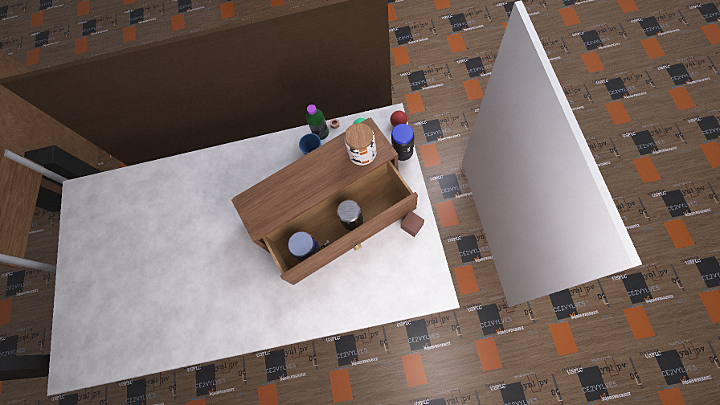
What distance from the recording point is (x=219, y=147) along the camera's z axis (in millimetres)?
1495

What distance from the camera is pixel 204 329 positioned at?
1273 mm

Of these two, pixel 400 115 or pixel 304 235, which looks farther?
pixel 400 115

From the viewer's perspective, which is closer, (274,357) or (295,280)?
(295,280)

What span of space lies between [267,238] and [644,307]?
1741 mm

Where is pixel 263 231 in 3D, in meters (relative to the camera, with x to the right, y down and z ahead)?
(-0.293, 0.086, 1.188)

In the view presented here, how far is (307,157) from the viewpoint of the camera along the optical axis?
1256mm

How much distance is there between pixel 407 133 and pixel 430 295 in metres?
0.522

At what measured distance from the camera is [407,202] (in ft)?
3.939

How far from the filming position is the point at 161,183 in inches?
57.82

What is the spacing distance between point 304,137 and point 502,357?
1.335 m

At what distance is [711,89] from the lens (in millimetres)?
2138

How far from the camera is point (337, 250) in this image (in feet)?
3.988

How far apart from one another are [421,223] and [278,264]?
0.465 metres

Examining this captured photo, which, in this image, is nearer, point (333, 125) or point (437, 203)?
point (333, 125)

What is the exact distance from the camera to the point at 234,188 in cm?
143.1

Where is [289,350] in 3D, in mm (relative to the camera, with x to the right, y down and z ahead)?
(-341, 720, 1909)
